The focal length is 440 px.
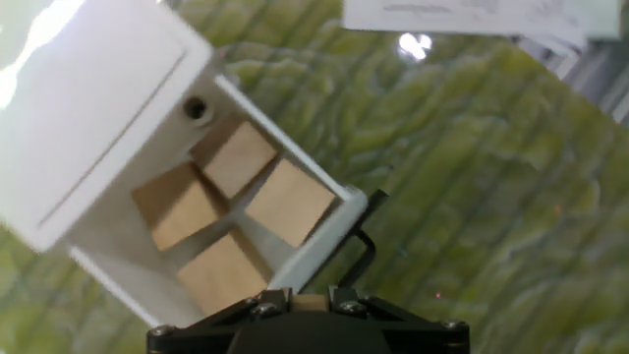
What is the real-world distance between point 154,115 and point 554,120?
0.41 m

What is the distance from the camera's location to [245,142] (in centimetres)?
33.1

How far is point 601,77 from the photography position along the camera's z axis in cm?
48.0

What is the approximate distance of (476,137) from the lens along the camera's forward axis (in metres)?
0.48

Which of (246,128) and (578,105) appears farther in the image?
(578,105)

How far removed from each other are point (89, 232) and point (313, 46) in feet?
0.94

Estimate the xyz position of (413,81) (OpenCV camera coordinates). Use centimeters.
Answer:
(10.3, -9.9, 47.8)

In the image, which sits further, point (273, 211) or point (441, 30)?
point (441, 30)

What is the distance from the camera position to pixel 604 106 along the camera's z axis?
1.575 feet

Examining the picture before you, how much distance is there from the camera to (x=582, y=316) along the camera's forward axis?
1.576ft

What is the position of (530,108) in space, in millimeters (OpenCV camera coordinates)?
(228, -69, 479)

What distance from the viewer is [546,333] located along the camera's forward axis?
0.48m

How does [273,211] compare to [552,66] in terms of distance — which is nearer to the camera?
[273,211]

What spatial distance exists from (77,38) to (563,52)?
18.22 inches

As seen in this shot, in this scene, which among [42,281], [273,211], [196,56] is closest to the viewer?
[196,56]

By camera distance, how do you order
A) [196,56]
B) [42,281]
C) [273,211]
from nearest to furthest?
1. [196,56]
2. [273,211]
3. [42,281]

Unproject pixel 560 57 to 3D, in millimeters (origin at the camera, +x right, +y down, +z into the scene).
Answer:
(261, -124, 479)

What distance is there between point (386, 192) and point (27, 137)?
32.7 centimetres

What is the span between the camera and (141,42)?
287mm

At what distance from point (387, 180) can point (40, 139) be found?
320 mm

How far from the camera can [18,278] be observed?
1.565 feet

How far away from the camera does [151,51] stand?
0.29 metres

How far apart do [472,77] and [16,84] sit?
0.41 metres
